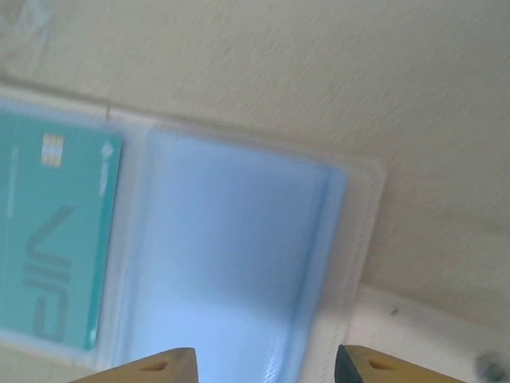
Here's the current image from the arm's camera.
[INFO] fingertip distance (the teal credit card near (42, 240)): 10.9 cm
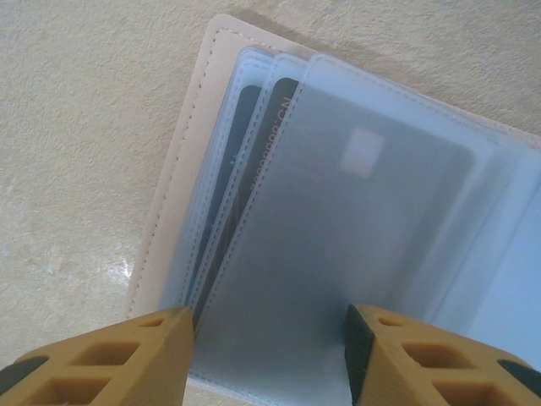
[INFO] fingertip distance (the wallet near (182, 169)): 5.1 cm
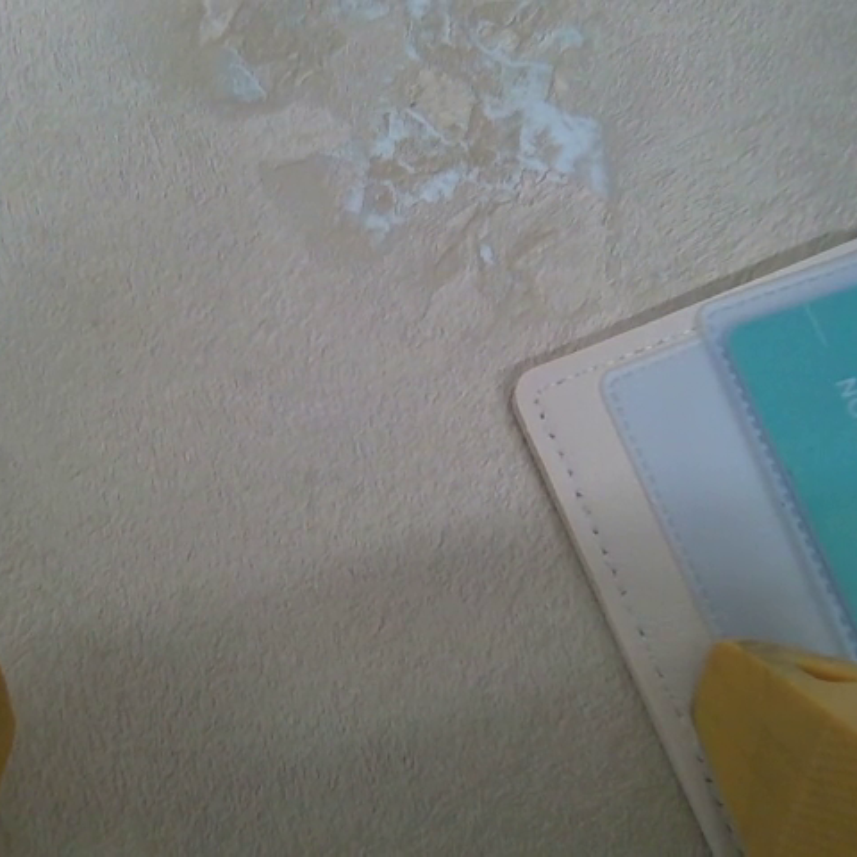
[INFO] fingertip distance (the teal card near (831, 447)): 7.5 cm
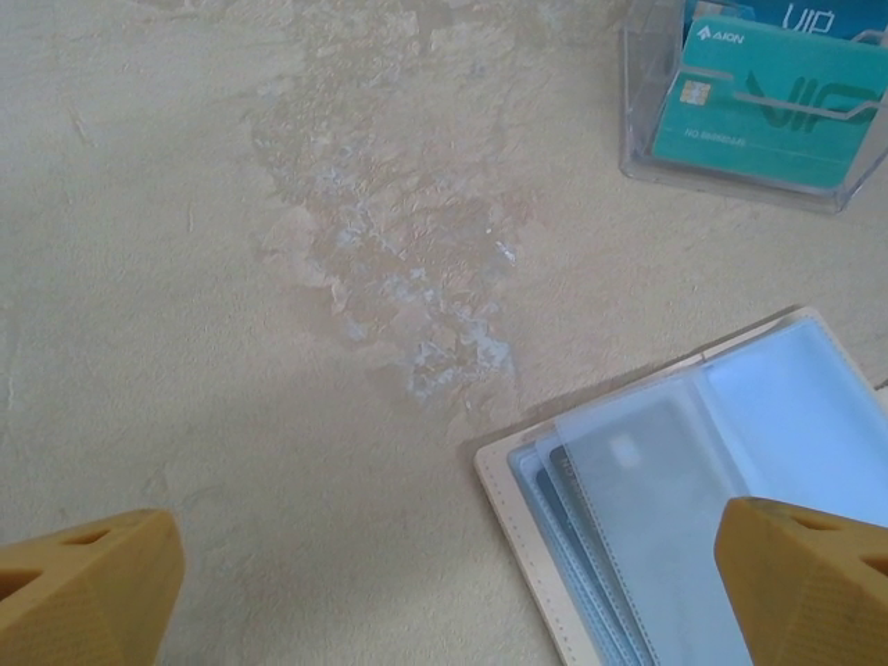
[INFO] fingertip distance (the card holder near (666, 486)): 12.1 cm
